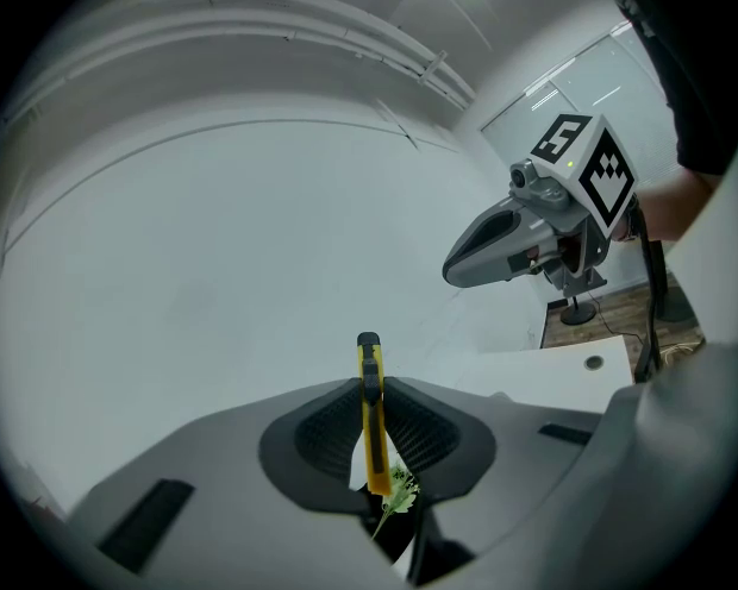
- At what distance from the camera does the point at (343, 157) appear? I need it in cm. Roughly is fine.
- approx. 67 centimeters
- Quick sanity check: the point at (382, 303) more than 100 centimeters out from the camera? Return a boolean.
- false
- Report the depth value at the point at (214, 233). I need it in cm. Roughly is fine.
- approx. 38 centimeters
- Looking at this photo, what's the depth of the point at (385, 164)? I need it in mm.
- approx. 797 millimeters
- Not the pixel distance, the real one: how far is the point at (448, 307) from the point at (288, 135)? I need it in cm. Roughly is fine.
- approx. 101 centimeters
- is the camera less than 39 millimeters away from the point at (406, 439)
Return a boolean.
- false
